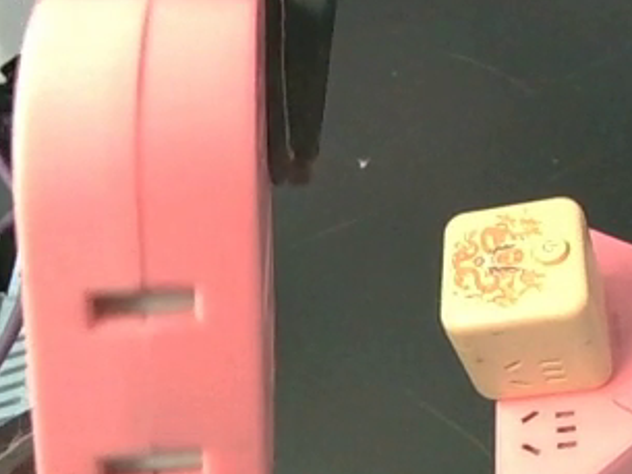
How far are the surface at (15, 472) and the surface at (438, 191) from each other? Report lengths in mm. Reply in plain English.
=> The surface at (438, 191) lies at a distance from the surface at (15, 472) of about 430 millimetres.
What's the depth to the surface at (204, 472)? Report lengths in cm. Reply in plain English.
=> Looking through the camera, the surface at (204, 472) is about 6.7 centimetres away.
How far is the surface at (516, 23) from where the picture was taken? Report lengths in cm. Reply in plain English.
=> In camera coordinates, the surface at (516, 23) has a depth of 57.3 centimetres.
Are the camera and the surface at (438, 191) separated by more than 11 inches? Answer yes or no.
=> Yes.
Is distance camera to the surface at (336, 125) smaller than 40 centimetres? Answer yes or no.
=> No.
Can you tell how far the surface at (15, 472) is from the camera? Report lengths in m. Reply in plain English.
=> The depth of the surface at (15, 472) is 0.079 metres.
